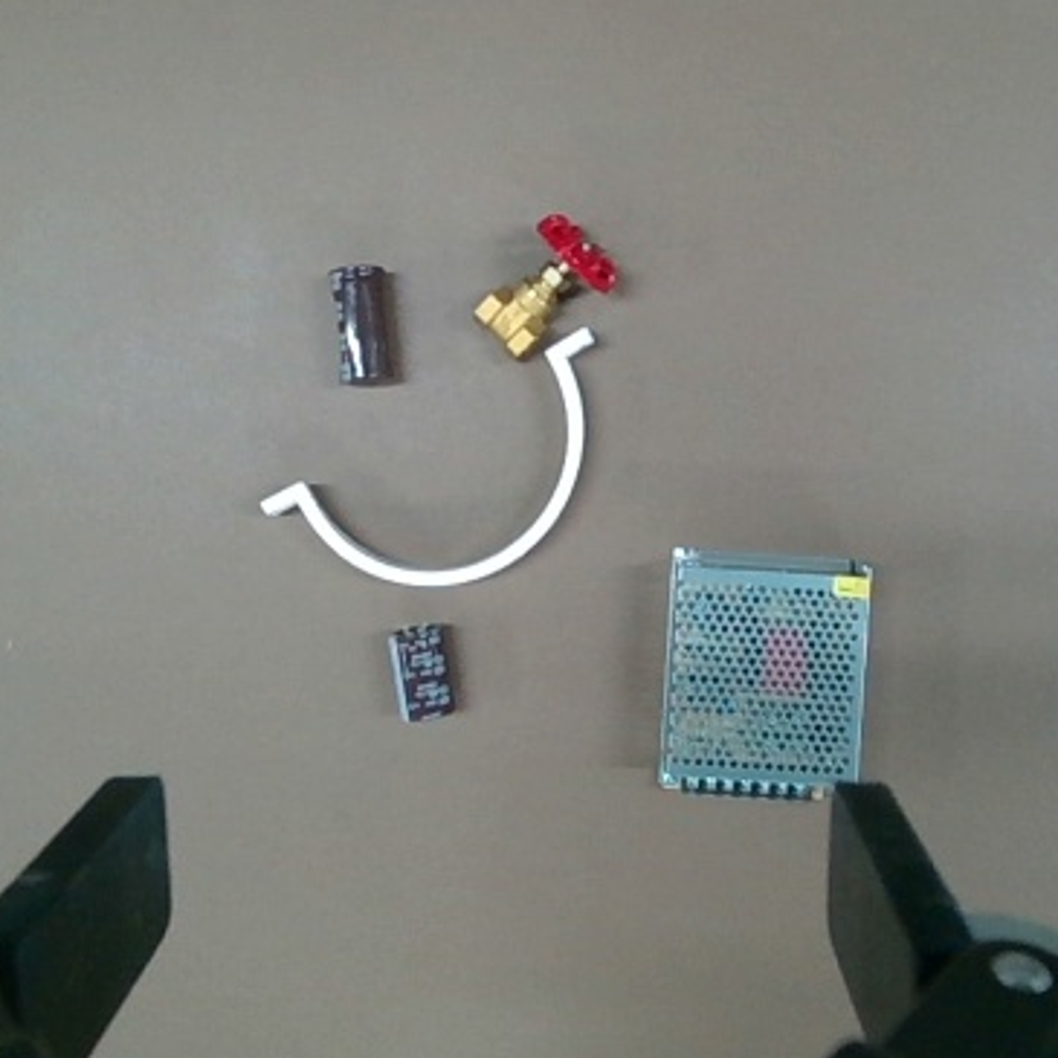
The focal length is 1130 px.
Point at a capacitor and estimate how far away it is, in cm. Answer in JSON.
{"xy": [363, 288], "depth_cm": 60.2}
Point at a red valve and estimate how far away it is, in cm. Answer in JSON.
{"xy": [575, 253], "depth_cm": 58.4}
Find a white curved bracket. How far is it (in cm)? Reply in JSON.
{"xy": [300, 500], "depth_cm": 59.7}
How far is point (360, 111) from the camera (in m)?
0.62
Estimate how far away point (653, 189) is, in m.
0.62
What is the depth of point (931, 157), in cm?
61.7
